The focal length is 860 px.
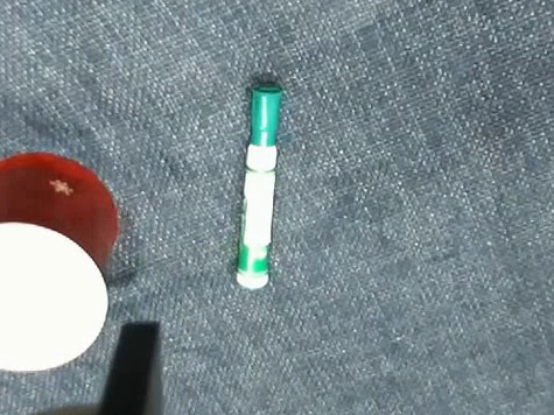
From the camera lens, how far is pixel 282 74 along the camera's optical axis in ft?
1.64

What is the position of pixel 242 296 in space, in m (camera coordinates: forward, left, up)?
(0.567, 0.024, -0.060)

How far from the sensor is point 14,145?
0.50 meters

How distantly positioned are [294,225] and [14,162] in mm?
177

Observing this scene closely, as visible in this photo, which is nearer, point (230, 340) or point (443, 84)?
point (443, 84)

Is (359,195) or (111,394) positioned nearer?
(111,394)

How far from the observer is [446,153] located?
1.767 ft

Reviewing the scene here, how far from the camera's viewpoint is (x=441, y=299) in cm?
58.8

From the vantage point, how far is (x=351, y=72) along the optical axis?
0.51 m

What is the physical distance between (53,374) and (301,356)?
0.571 feet

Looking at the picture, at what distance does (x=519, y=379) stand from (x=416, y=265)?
0.436 feet

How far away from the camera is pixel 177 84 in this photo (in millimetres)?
494

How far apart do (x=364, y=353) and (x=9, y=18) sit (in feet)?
1.05

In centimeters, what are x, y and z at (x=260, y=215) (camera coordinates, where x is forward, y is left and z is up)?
(52.0, 1.0, -0.5)

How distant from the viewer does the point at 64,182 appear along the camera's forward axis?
1.599ft

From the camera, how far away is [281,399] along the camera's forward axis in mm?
611

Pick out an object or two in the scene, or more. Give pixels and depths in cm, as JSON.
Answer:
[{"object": "dark red mug cup", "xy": [48, 199], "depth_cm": 46.0}, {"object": "marker", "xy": [259, 196], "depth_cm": 51.4}]

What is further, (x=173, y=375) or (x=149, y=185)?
(x=173, y=375)
